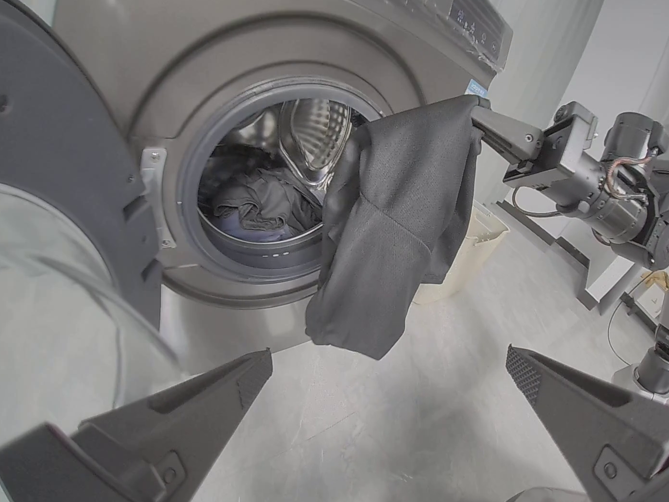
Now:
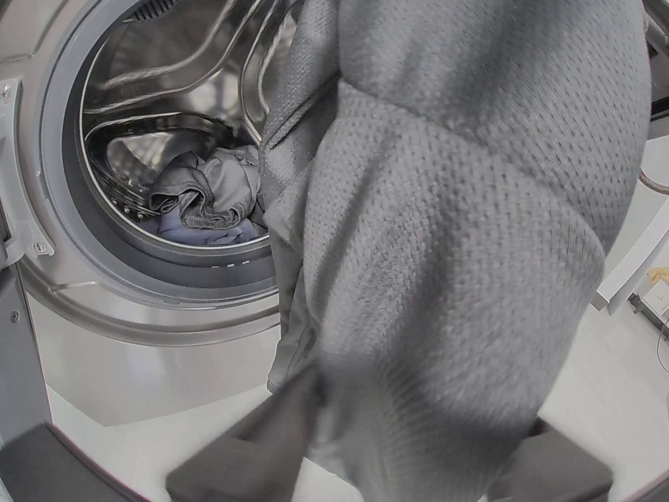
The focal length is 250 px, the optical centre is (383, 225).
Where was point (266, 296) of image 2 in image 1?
[301, 276]
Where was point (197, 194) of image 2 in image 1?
[252, 205]
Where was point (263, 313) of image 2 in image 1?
[299, 288]
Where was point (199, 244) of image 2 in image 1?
[256, 240]
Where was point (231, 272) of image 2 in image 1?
[276, 259]
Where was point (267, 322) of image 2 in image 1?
[299, 294]
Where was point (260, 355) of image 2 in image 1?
[293, 315]
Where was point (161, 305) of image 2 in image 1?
[236, 280]
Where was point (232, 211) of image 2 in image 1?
[279, 219]
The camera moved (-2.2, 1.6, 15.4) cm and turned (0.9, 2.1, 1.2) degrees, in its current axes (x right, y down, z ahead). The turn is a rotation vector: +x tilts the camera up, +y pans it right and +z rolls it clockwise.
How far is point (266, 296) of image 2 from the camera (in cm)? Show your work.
Match in image 1: (301, 276)
Lens distortion: too large to triangulate
Depth by eye ≈ 28.0 cm
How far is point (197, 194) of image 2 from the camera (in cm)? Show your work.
Match in image 1: (252, 205)
Lens distortion: too large to triangulate
Depth by eye ≈ 29.0 cm
